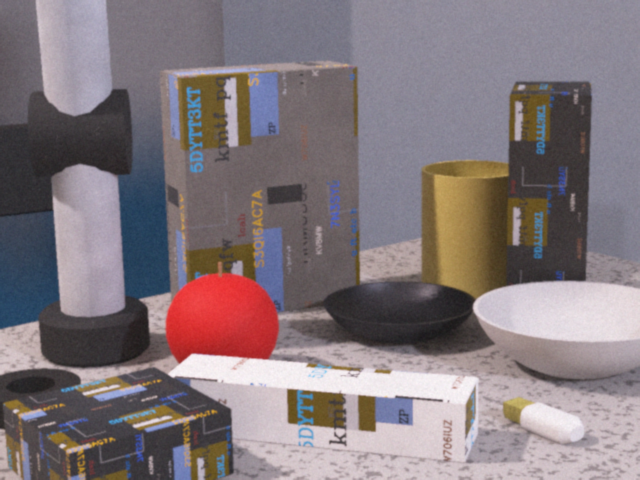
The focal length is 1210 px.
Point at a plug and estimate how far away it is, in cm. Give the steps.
Pixel: (544, 420)
Opposite edges: (537, 433), (547, 406)
Size in pixels = √((547 − 537)² + (433 − 406)²) = 29 px
Physical size ≈ 1.8 cm
Distance = focal length × physical size / size in pixels = 1210 × 1.8 / 29 = 75.1 cm
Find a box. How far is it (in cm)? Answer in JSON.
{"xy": [341, 406], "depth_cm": 72.8}
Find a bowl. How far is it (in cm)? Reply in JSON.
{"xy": [565, 320], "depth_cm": 92.9}
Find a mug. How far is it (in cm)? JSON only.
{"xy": [464, 225], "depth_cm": 103.1}
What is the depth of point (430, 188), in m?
1.04
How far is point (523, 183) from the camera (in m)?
0.94
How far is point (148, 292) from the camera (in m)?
3.03
